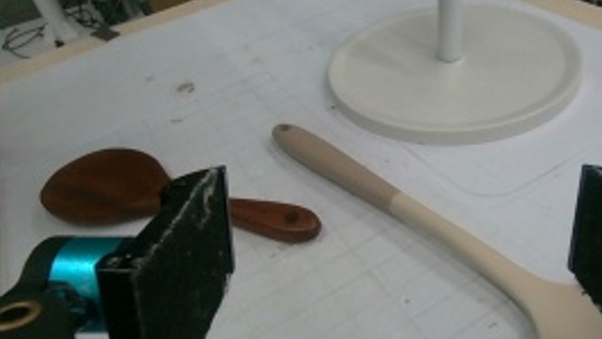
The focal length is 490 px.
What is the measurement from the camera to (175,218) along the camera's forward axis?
0.080 m

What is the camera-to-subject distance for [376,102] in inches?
14.92

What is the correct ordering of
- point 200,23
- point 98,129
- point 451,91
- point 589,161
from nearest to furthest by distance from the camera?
point 589,161
point 451,91
point 98,129
point 200,23

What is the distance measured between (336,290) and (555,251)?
122 millimetres

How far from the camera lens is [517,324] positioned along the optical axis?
0.230 meters

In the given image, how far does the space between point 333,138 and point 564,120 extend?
0.168 metres

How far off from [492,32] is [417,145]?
15.6cm

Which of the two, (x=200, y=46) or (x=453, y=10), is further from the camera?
(x=200, y=46)

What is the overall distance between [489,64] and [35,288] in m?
0.382

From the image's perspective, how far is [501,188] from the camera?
0.979ft

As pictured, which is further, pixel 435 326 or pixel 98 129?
pixel 98 129

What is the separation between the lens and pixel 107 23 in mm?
2268

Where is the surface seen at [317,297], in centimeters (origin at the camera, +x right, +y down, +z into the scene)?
(1.0, 7.0, 26.8)

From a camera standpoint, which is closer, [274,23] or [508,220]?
[508,220]

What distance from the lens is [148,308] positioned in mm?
69

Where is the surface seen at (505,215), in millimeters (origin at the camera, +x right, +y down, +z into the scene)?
(122, 28, 281)

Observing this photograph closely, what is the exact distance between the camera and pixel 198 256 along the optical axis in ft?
0.280

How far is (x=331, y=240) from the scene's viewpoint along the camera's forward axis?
0.973 feet

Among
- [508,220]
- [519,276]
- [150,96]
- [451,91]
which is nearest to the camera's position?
[519,276]

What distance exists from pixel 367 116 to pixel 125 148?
20.3cm

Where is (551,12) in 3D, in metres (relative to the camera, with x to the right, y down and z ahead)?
(0.245, -0.155, 0.460)

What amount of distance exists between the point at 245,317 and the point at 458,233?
4.88 inches

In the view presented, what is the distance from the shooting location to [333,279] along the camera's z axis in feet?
0.899
